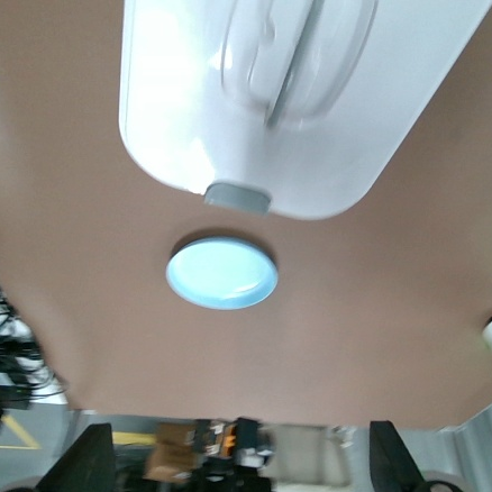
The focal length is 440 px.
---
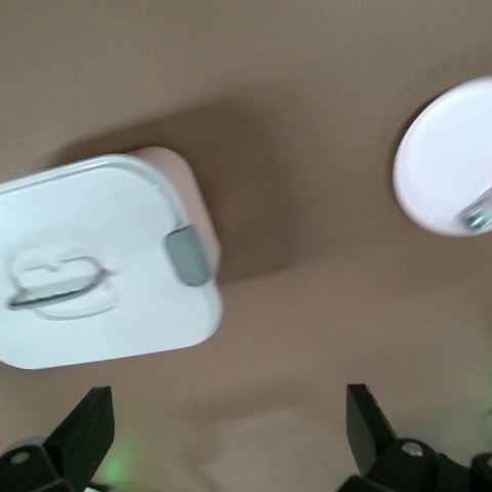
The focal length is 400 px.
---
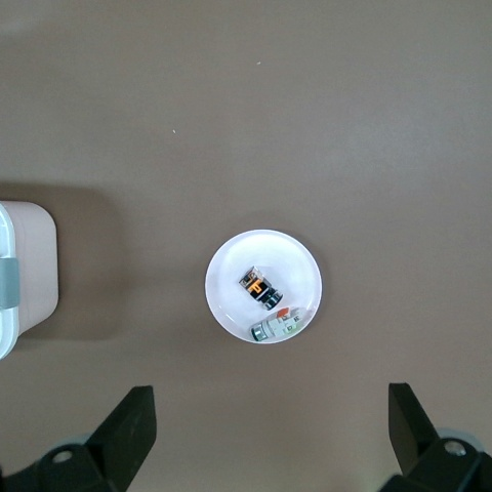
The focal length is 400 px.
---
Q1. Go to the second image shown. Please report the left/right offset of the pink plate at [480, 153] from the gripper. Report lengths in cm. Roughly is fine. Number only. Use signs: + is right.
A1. +28

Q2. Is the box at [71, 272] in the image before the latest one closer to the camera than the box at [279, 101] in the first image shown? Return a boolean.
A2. false

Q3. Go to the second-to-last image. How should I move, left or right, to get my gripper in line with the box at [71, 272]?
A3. left

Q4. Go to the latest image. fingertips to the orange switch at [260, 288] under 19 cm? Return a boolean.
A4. false

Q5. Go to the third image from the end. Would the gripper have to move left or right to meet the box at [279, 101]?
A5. right

